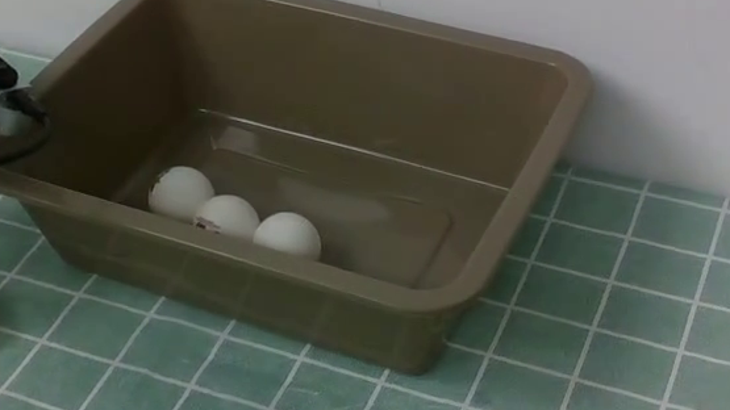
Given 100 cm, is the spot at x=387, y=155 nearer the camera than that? yep
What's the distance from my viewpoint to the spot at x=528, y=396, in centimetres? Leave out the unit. 63.1
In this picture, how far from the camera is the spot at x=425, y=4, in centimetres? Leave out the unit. 74.0
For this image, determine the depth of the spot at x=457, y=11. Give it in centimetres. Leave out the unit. 73.5
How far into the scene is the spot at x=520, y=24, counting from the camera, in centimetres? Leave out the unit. 72.4
